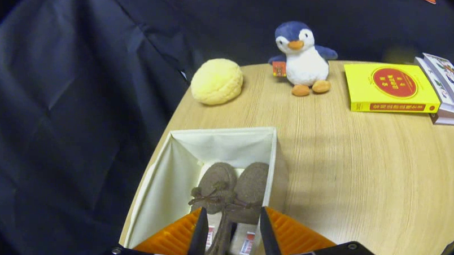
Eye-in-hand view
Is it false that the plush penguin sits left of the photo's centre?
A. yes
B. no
A. yes
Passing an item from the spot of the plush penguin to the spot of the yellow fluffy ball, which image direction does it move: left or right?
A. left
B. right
A. left
